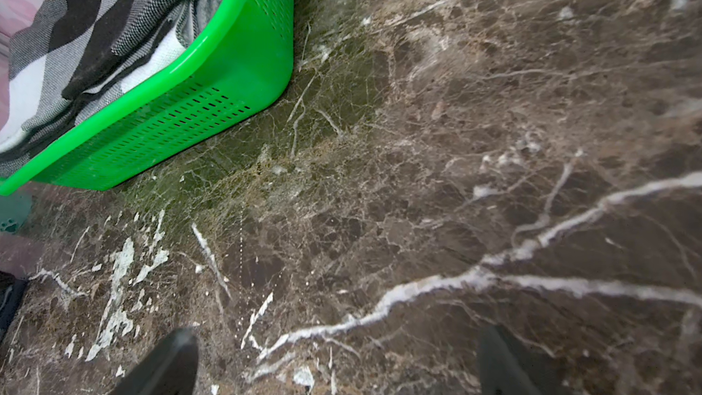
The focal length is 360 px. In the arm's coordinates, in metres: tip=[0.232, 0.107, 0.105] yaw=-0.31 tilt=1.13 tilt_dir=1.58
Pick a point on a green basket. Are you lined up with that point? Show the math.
Green basket: at (232, 72)
Spot straight below the gripper: (450, 367)
Offset right in the picture ≈ -0.108 m
Offset up in the picture ≈ 0.172 m
Picture right, in the arm's axes = (cos(yaw), sin(yaw)) = (cos(-0.31), sin(-0.31)) = (0.952, -0.305)
Picture up, in the arm's axes = (-sin(yaw), cos(yaw)) = (0.305, 0.952)
Move = offset right × picture right + offset up × picture up = -0.108 × (0.952, -0.305) + 0.172 × (0.305, 0.952) = (-0.050, 0.197) m
New position = tip + move = (0.232, 0.107) + (-0.050, 0.197) = (0.182, 0.304) m
Length of the move = √((-0.050)² + 0.197²) = 0.203 m
Lined up (within 0.02 m)? 0.203 ≥ 0.02, so no
